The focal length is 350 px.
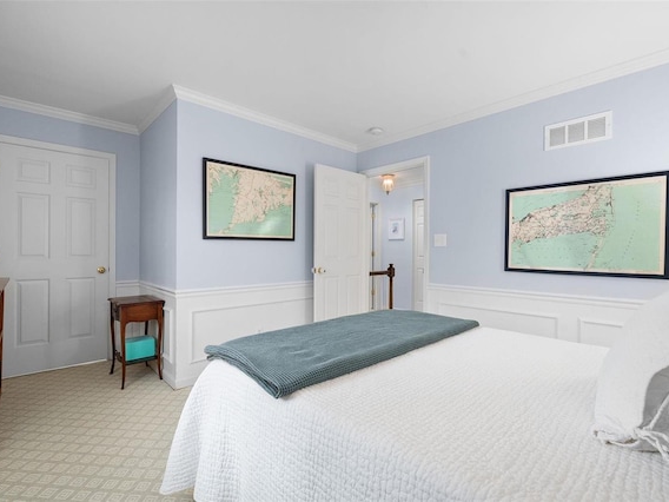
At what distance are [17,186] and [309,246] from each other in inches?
110

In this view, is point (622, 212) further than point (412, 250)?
No

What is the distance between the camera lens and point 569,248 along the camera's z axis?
280cm

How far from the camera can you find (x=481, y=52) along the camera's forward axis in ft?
7.78

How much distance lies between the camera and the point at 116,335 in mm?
3489

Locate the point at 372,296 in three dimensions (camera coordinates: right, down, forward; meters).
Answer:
(0.68, 0.82, 6.31)

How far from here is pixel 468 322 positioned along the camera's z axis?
2.09 metres

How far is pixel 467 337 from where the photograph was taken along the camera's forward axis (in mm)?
1900

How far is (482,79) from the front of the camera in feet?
9.03

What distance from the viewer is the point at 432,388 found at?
119 centimetres

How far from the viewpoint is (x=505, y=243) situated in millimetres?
3138

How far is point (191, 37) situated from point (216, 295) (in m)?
2.01

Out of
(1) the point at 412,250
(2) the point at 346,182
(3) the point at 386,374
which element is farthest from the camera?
(1) the point at 412,250

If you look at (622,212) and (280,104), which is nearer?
(622,212)

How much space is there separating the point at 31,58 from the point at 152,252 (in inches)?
68.7

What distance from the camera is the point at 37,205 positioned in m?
3.17

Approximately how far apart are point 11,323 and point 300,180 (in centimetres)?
305

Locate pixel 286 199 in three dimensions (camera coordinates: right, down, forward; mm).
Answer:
(-513, -546, 3670)

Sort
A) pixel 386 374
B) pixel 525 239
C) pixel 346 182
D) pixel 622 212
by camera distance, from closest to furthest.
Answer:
pixel 386 374, pixel 622 212, pixel 525 239, pixel 346 182

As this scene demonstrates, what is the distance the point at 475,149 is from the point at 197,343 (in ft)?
10.3

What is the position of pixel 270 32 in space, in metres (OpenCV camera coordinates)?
(-0.40, -1.36, 2.14)

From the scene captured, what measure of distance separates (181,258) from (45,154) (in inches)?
69.3

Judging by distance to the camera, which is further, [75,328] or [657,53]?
[75,328]
